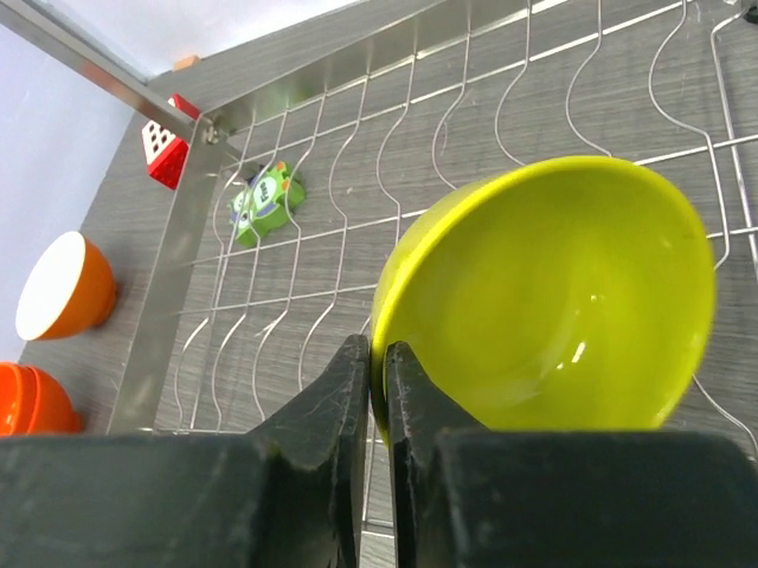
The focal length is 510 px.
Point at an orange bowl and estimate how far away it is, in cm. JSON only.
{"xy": [70, 289], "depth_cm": 49.0}
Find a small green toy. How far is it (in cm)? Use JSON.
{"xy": [258, 215], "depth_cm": 41.9}
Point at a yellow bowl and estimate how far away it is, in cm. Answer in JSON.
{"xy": [545, 290], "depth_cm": 18.3}
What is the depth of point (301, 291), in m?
0.381
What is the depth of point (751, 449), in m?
0.200
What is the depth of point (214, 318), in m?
0.430
